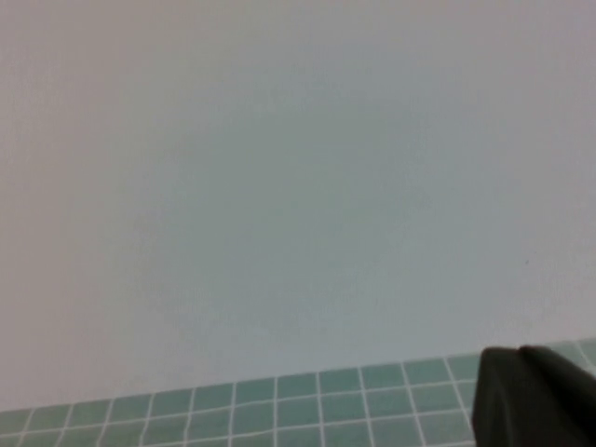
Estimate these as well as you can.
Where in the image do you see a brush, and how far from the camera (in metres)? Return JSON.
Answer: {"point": null, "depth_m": null}
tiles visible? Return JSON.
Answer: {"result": true}
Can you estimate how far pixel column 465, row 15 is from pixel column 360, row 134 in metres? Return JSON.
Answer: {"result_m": 0.123}
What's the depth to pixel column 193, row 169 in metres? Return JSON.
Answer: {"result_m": 0.513}
